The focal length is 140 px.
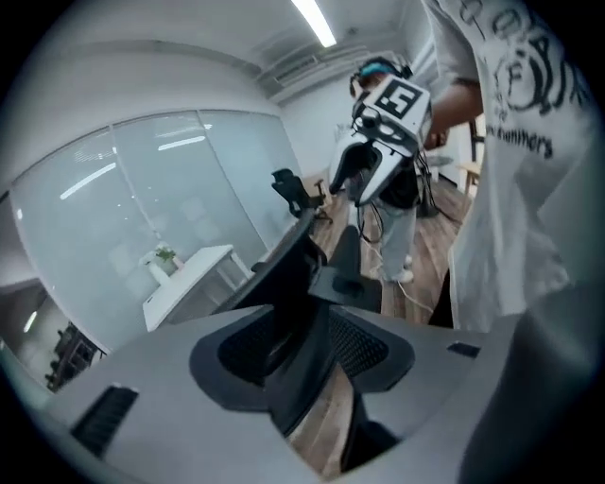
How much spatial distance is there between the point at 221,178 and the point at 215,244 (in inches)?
33.02

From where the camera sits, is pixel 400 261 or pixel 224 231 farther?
pixel 224 231

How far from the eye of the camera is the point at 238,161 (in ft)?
5.905

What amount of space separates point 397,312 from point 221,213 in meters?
1.968

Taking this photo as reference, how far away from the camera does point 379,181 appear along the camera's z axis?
0.600 ft

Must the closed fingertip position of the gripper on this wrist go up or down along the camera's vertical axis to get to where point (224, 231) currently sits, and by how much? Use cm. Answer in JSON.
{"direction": "up", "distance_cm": 16.7}

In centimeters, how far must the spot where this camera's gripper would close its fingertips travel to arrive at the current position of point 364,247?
155.4

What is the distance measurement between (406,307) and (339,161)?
1.078 meters

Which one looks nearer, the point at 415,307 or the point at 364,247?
the point at 415,307

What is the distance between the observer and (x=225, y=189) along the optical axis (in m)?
1.618

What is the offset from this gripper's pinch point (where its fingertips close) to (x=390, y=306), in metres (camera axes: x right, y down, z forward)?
(0.617, 0.420, 0.763)

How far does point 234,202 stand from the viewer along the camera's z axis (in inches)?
68.13

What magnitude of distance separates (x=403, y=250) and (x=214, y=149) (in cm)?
227.8

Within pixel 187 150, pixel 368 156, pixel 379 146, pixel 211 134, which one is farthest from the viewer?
pixel 211 134

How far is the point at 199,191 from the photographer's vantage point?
1.332 metres

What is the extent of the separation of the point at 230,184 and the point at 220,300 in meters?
1.438

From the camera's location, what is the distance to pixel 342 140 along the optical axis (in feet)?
0.681

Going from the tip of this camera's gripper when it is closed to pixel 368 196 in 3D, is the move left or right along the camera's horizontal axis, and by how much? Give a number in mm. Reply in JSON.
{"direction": "right", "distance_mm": 85}

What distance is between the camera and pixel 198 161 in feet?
4.246

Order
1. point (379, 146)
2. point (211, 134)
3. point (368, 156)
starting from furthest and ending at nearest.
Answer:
1. point (211, 134)
2. point (368, 156)
3. point (379, 146)

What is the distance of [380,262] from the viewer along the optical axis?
1249 millimetres

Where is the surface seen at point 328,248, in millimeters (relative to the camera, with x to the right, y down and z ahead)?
(330, 99, 1849)

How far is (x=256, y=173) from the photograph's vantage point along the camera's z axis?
2091 mm

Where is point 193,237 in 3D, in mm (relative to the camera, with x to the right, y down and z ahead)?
(-1127, -29, 1253)

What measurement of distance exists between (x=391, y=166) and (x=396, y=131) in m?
0.052

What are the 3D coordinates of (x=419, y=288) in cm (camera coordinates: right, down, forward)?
(88.1, 36.8, 88.1)
